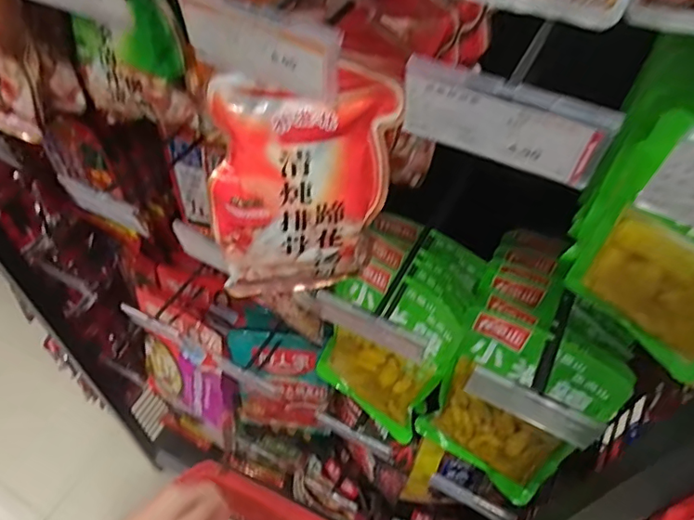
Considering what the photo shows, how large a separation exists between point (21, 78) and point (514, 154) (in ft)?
1.748

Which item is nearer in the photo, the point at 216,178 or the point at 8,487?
the point at 216,178

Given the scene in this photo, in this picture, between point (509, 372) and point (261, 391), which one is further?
point (261, 391)

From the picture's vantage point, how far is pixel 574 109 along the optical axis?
24.9 centimetres

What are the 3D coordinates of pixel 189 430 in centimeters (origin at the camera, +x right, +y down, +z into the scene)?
(-41.2, 44.6, 132.1)

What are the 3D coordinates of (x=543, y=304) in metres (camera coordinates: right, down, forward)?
(0.194, 0.046, 0.537)

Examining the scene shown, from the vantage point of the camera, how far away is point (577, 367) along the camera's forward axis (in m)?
0.494

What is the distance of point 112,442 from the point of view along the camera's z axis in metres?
1.446

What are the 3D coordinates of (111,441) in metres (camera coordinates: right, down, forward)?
(-0.683, 0.525, 1.445)

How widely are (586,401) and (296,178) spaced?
34.6cm

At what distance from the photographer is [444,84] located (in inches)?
10.52

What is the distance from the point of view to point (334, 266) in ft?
1.511

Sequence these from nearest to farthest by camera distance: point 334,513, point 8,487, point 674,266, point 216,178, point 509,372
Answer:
point 674,266 < point 216,178 < point 509,372 < point 334,513 < point 8,487

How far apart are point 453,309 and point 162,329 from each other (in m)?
0.404

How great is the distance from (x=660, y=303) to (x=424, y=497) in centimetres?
56.2

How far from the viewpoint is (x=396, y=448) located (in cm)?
73.0

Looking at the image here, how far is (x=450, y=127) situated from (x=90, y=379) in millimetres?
1096

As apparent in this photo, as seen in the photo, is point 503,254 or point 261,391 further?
point 261,391

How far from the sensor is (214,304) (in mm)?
842

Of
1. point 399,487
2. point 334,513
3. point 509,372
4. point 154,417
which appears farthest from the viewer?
point 154,417

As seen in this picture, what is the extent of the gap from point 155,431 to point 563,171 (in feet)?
4.583

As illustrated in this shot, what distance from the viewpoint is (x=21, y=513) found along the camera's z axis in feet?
6.889

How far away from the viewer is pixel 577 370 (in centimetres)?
49.4
